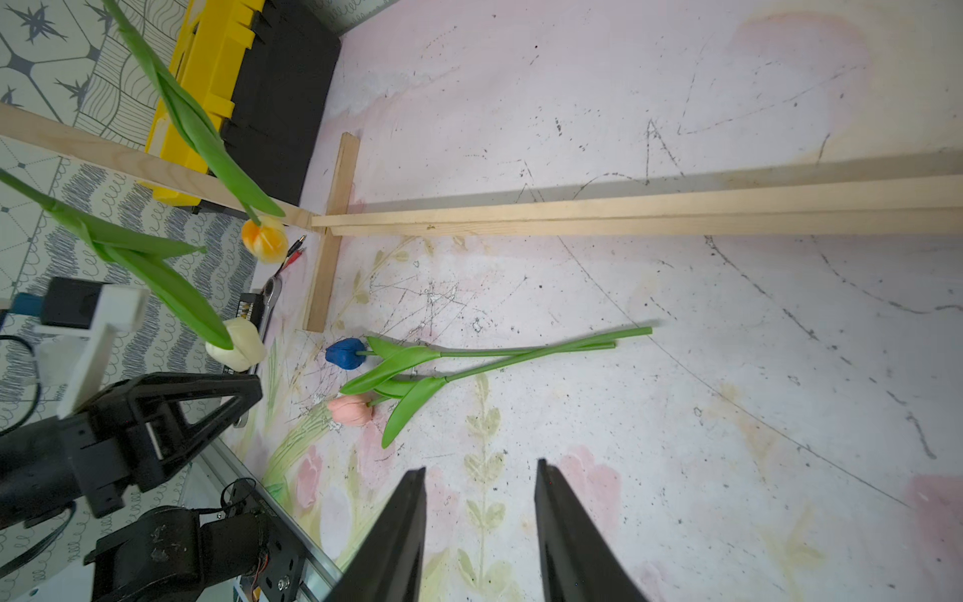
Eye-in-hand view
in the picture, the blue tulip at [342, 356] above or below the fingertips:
Above
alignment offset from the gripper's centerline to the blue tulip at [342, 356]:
Left: 6.0 inches, then down: 5.4 inches
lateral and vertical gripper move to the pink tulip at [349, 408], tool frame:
Left: 5.4 inches, then down: 6.7 inches
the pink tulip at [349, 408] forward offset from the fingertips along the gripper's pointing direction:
8.0 inches
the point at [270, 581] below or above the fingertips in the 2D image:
Below
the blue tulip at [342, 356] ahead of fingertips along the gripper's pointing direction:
9.6 inches
